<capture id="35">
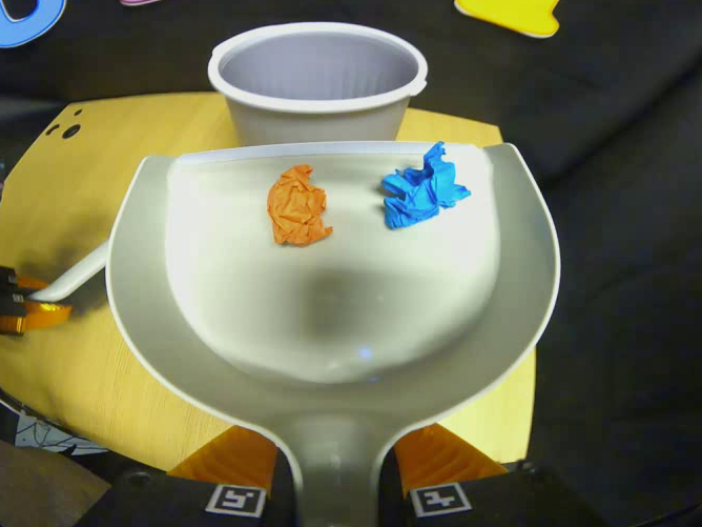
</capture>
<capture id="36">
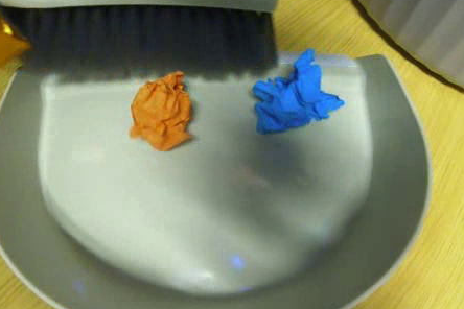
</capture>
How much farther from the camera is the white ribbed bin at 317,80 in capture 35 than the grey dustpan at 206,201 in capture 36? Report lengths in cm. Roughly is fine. 25 cm
